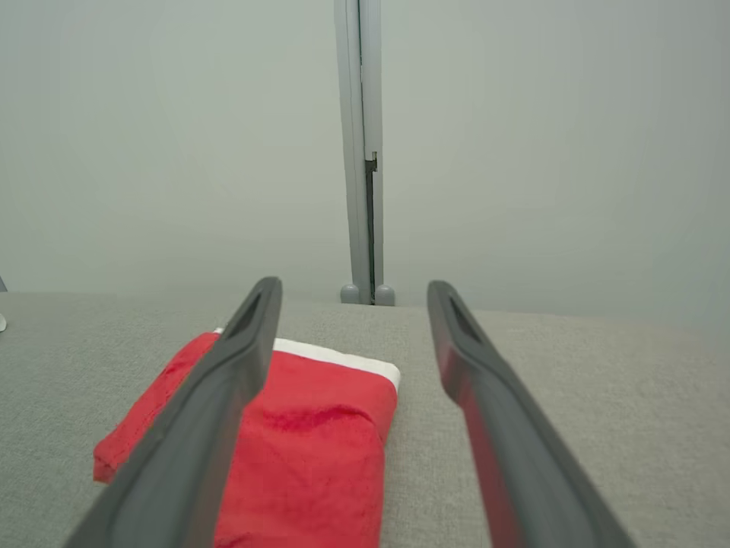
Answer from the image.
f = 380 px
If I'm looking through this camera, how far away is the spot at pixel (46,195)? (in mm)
Around 784 millimetres.

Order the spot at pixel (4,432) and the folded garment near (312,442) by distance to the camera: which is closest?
The folded garment near (312,442).

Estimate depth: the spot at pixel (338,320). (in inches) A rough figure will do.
Around 17 inches.

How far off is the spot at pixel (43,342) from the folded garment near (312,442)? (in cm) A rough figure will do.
Around 37 centimetres.

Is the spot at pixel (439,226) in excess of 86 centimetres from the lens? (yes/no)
No.

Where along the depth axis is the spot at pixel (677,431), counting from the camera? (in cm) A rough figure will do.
Around 27 centimetres.

